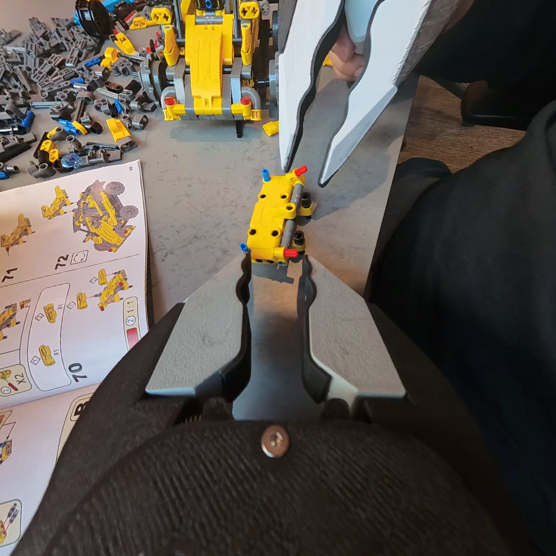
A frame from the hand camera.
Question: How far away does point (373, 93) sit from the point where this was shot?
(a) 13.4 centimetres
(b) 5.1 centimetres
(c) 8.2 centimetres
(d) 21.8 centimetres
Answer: a

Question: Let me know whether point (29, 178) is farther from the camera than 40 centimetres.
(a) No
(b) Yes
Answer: a

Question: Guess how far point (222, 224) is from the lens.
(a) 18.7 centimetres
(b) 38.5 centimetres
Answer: a

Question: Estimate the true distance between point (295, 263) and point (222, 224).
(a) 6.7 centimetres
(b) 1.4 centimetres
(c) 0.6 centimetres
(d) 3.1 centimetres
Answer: a

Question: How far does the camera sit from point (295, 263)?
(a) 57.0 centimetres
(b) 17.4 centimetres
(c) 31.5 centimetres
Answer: b

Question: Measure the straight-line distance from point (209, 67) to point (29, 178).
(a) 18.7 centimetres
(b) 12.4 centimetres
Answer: a

